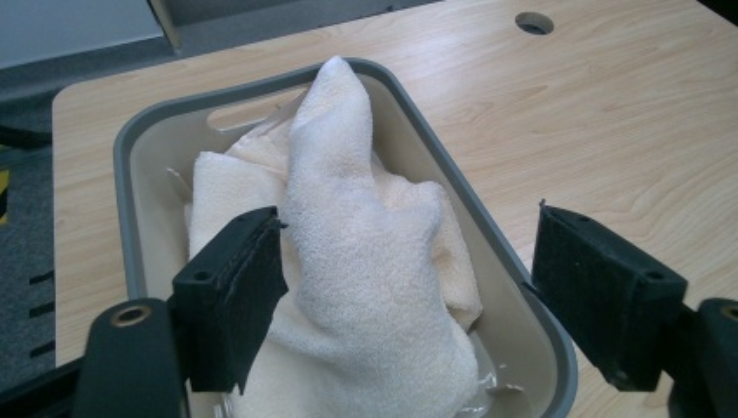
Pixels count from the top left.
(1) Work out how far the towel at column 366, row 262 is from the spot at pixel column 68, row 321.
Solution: Looks like 239 millimeters.
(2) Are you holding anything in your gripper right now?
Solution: No, my gripper's jaws are open and nothing is held between them.
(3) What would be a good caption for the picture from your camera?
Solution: A robot's open black gripper above a bin of crumpled cream towelling on a wood-grain table.
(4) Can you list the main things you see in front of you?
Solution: I see cream-coloured towelling in a beige bin with a grey rim, a light wood-grain table with a round hole in it, and a grey floor, with my black gripper jaws in the foreground.
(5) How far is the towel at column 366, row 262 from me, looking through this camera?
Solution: 171 millimeters, roughly.
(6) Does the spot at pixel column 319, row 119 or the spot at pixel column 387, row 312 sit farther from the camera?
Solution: The spot at pixel column 319, row 119, I'd say.
